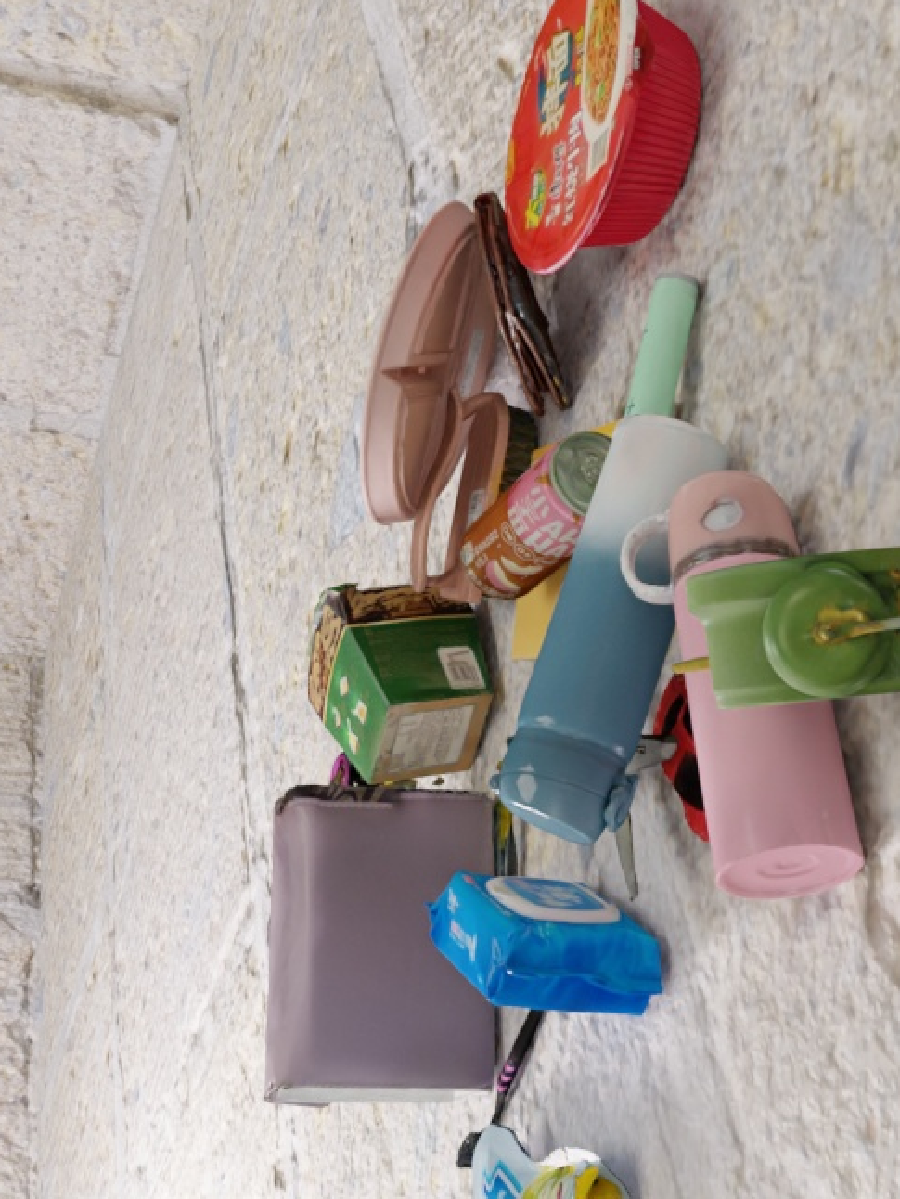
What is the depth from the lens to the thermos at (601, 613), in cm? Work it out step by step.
Edge pixels: (685, 421), (544, 833)
Physical span across the view ~ 22.2 cm
Span in pixels = sqrt((685 - 544)**2 + (833 - 421)**2) = 435 px
Focal length ~ 1700 px
Depth = focal length * physical span / span in pixels = 1700 * 22.2 / 435 = 86.8 cm
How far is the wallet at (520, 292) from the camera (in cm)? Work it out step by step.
Edge pixels: (475, 196), (554, 407)
Physical span across the view ~ 14.8 cm
Span in pixels = sqrt((554 - 475)**2 + (407 - 196)**2) = 225 px
Depth = focal length * physical span / span in pixels = 1700 * 14.8 / 225 = 111.8 cm
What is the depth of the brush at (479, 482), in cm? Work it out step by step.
Edge pixels: (503, 396), (432, 594)
Physical span across the view ~ 14.4 cm
Span in pixels = sqrt((503 - 432)**2 + (594 - 396)**2) = 210 px
Depth = focal length * physical span / span in pixels = 1700 * 14.4 / 210 = 116.6 cm
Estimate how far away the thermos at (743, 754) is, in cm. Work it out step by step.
Edge pixels: (698, 477), (786, 897)
Physical span across the view ~ 19.9 cm
Span in pixels = sqrt((786 - 698)**2 + (897 - 477)**2) = 429 px
Depth = focal length * physical span / span in pixels = 1700 * 19.9 / 429 = 78.9 cm
